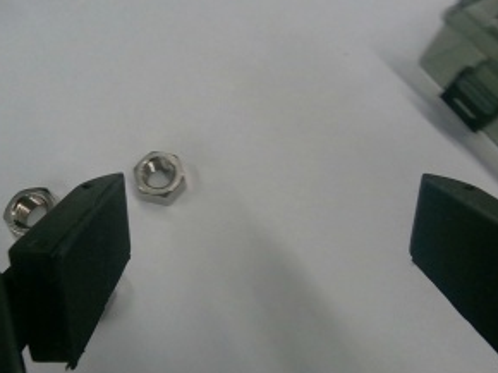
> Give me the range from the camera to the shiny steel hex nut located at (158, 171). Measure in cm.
17.8 cm
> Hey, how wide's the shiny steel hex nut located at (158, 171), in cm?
2.2 cm
